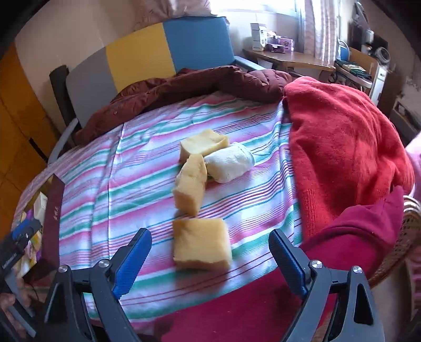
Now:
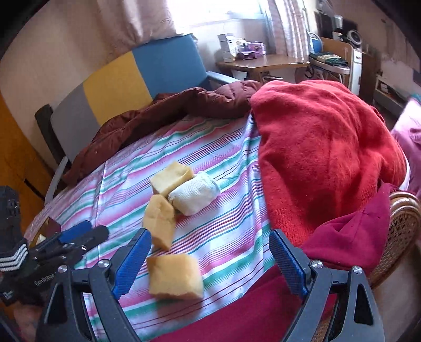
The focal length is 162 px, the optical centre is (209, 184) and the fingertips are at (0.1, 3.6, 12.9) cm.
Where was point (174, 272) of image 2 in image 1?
[207, 238]
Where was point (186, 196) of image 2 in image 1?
[223, 162]
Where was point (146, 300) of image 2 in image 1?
[164, 270]
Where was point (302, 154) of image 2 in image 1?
[332, 145]
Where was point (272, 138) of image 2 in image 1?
[305, 126]
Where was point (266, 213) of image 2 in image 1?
[296, 192]
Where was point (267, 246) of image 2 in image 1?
[298, 221]
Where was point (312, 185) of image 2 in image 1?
[339, 174]
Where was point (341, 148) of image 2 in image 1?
[364, 149]
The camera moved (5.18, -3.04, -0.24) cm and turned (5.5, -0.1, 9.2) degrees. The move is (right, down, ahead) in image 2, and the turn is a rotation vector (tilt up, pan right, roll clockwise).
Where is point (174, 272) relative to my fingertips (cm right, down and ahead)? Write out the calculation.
Match in image 1: (207, 238)
Lens distortion: too large to triangulate
Depth by eye: about 16.9 cm
Right of the camera: about -4.2 cm
Down from the camera: about 10.6 cm
From the fingertips = (right, down, depth) - fingertips = (-4.2, 10.6, 16.9) - (0.1, 3.6, 12.9) = (-4.3, 7.0, 4.0) cm
If I closed now, would that point be between the fingertips? no
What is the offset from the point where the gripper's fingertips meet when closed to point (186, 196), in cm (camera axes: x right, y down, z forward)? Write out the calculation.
Match in image 1: (223, 162)
Lens distortion: small
Corrected for the turn = (223, 162) rotated by (-5.5, 0.1, -9.2) degrees = (221, 176)
Disparity in x = 221 - 186 = 35 px
Pixels from centre = 221 - 209 = 12 px
Depth = (focal length * move right - pixels from centre * move ahead) / disparity = (162 * 5.18 - 12 * (-0.24)) / 35 = (839.16 - (-2.88)) / 35 = 842.04 / 35 = 24.1 cm
Right of the camera = (x - centre x) * depth / focal length = (186 - 209) * 24.1 / 162 = -3.4 cm
Down from the camera = (y - centre y) * depth / focal length = (196 - 184) * 24.1 / 162 = 1.8 cm
From the fingertips = (right, down, depth) - fingertips = (-3.4, 1.8, 24.1) - (0.1, 3.6, 12.9) = (-3.5, -1.8, 11.2) cm
If I closed now, would that point be between the fingertips? no
